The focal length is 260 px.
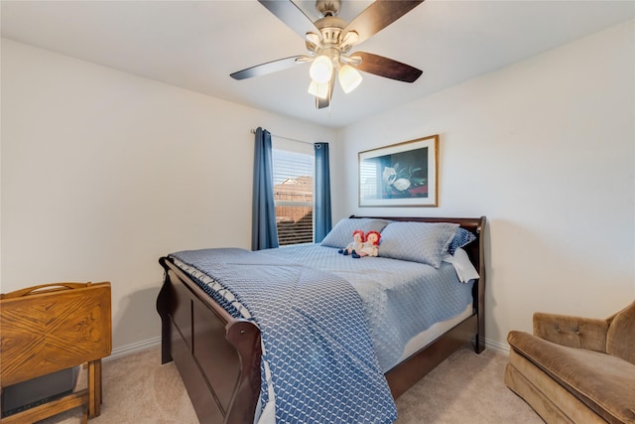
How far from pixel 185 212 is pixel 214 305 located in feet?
5.56

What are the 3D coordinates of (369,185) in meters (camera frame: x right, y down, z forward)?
(0.68, -0.35, 3.35)

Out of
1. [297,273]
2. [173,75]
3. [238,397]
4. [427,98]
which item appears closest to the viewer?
[238,397]

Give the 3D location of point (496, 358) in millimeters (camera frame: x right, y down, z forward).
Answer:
(1470, 1205, 2115)

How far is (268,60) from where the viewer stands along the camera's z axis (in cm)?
207

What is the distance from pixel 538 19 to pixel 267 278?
2.32 meters

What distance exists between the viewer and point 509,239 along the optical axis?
7.16 ft

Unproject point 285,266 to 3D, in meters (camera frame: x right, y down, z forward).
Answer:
(-0.21, 0.36, 1.70)

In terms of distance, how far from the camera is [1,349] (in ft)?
4.11

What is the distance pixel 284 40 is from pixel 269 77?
1.76 feet

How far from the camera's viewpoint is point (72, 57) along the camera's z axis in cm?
204

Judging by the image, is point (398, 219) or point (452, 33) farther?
point (398, 219)

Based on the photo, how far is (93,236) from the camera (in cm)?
213

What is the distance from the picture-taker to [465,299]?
2.07 meters

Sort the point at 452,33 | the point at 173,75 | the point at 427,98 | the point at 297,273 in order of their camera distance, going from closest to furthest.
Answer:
the point at 297,273
the point at 452,33
the point at 173,75
the point at 427,98

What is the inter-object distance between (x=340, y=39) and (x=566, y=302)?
2418 mm

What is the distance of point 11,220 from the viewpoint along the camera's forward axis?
184 centimetres

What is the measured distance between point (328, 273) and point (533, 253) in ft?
5.70

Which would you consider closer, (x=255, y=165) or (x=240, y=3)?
(x=240, y=3)

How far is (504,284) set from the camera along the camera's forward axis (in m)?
2.22

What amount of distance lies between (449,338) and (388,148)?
2.08m

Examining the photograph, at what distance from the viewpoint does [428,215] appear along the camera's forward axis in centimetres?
276
